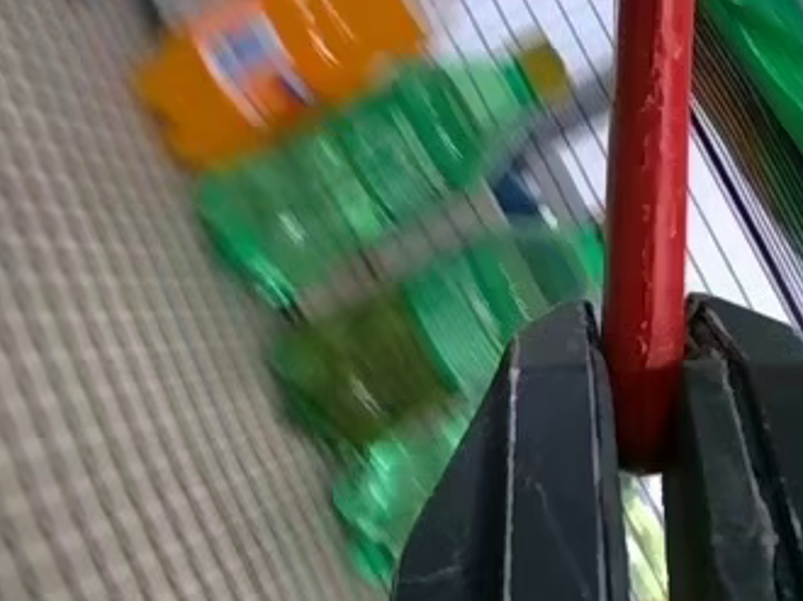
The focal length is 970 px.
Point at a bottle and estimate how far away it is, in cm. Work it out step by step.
Position in the image: (349, 181)
Edges: (220, 255), (562, 69)
Size in pixels = √((562 − 220)² + (255 − 69)²) = 389 px
Real size ≈ 16.8 cm
Distance from the camera = focal length × real size / size in pixels = 970 × 16.8 / 389 = 41.9 cm
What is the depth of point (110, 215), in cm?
34.7
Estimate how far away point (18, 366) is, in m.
0.26
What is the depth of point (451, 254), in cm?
39.5
